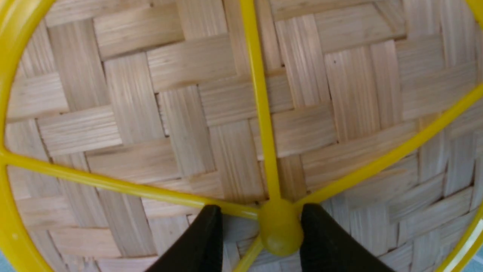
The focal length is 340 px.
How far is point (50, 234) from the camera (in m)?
0.124
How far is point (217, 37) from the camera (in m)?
0.108
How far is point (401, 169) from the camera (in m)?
0.130
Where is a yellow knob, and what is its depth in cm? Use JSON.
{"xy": [280, 227], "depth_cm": 11.2}
